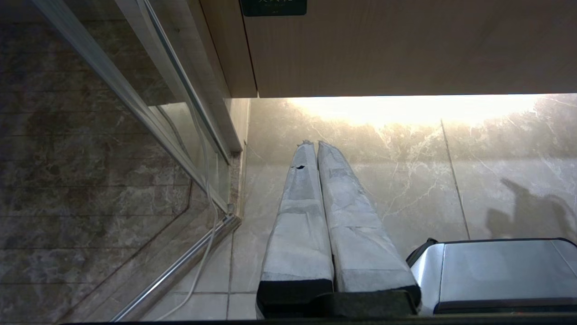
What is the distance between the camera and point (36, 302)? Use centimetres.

65.0

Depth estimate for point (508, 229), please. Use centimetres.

71.3

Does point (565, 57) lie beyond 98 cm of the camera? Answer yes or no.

No.

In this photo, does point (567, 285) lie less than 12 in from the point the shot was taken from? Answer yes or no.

No.

